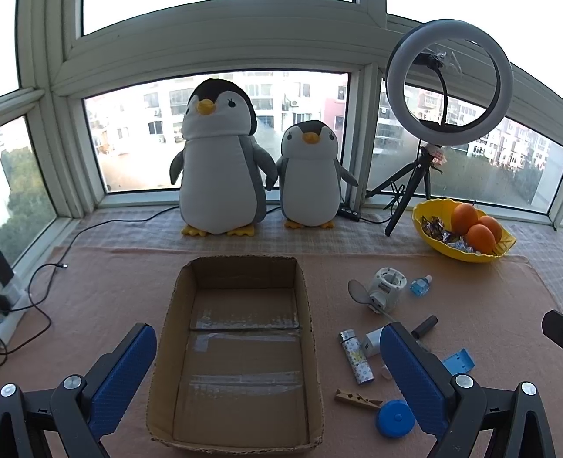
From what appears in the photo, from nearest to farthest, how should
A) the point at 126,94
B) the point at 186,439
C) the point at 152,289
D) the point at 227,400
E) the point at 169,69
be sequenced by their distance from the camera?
the point at 186,439 < the point at 227,400 < the point at 152,289 < the point at 169,69 < the point at 126,94

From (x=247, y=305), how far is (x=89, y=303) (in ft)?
0.929

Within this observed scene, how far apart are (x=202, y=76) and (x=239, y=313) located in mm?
476

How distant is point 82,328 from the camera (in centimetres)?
32.2

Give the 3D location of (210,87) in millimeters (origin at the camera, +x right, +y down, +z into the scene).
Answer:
(-123, -257, 425)

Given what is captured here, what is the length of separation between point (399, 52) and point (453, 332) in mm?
435

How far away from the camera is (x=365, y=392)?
27.6 centimetres

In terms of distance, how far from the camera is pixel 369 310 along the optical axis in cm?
38.3

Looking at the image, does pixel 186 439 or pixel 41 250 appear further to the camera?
pixel 41 250

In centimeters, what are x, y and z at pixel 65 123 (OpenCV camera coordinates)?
(-51.5, -26.9, 45.6)

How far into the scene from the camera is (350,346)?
322mm

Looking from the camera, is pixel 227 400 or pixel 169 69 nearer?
pixel 227 400

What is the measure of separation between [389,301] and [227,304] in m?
0.240

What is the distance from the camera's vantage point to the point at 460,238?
1.596ft

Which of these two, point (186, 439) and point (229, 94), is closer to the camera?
point (186, 439)

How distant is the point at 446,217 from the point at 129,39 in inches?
31.65

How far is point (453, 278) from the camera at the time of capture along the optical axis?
437 mm

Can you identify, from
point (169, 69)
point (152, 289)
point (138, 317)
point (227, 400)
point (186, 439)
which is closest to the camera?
point (186, 439)

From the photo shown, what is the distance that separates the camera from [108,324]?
33.6 cm

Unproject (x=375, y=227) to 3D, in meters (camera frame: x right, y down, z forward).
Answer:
(0.208, -0.005, 0.570)

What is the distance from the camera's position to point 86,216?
0.587 metres

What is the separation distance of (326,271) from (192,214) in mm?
278

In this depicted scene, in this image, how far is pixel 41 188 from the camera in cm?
47.7
